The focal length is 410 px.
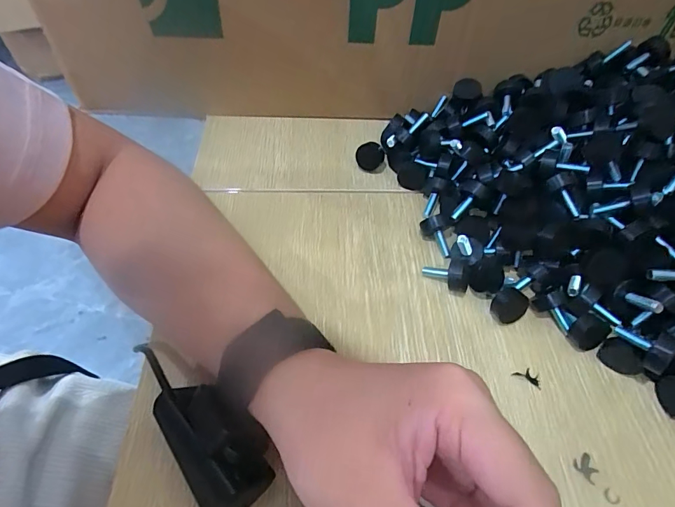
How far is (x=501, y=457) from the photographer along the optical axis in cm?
13.0

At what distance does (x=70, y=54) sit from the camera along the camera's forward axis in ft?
1.255

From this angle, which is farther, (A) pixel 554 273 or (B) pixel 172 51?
(B) pixel 172 51

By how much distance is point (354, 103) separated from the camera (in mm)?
425

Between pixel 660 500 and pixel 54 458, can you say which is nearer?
pixel 660 500

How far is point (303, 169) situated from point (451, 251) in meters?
0.156

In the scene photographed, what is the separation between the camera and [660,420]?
0.857 feet

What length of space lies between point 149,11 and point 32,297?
1.102m

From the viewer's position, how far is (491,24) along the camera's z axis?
1.152 feet

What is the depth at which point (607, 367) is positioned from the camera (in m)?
0.282

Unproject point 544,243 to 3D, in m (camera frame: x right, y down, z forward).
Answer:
(0.157, -0.008, 0.312)

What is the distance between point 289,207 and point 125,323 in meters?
0.921

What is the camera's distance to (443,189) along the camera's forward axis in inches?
13.88

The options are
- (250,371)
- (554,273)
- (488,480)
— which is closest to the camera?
(488,480)

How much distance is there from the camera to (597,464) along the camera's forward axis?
24.4 centimetres

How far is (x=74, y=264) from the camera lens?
1.189 m

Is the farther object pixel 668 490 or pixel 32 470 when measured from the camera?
pixel 32 470

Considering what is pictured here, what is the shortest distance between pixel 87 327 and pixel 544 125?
1.152 meters

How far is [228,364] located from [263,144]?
0.853ft

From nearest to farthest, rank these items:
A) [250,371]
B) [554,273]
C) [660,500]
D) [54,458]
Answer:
[250,371]
[660,500]
[554,273]
[54,458]

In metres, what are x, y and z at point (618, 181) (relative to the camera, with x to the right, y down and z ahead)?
(0.210, -0.054, 0.307)

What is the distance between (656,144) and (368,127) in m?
0.254

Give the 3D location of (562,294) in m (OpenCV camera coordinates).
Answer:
(0.159, 0.029, 0.290)
